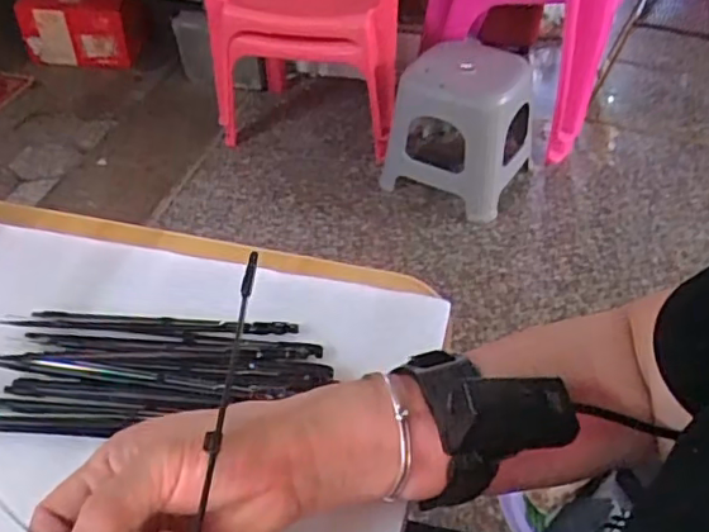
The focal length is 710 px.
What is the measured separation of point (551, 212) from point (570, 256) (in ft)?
0.512

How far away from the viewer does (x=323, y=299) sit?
0.468 metres

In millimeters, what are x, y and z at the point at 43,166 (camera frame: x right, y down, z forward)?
(-829, -265, 1881)

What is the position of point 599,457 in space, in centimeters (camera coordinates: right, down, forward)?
(13.1, 10.3, 37.9)

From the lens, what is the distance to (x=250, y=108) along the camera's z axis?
2122mm

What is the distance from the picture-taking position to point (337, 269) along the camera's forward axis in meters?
0.509

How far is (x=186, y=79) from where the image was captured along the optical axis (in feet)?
7.258

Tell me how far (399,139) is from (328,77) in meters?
0.664

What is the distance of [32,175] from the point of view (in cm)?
185.9

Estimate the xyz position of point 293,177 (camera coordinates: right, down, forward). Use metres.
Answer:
(-0.159, -0.228, 1.831)

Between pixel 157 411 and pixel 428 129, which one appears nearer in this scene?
pixel 157 411

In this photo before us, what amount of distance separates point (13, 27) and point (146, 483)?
2571 millimetres

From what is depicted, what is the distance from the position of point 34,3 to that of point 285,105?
88.3cm

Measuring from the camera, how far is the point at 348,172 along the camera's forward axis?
184.7 centimetres

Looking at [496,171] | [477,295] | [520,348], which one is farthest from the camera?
[496,171]

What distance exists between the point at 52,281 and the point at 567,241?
1.348 m

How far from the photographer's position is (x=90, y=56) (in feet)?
7.835

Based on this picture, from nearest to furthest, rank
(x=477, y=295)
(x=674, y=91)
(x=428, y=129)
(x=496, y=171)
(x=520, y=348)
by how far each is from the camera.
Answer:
(x=520, y=348)
(x=477, y=295)
(x=496, y=171)
(x=428, y=129)
(x=674, y=91)

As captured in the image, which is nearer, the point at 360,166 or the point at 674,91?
the point at 360,166

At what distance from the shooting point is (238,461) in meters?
0.302

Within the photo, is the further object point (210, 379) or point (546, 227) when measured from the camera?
point (546, 227)

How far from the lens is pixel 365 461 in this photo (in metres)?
0.335

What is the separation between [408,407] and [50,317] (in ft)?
0.825
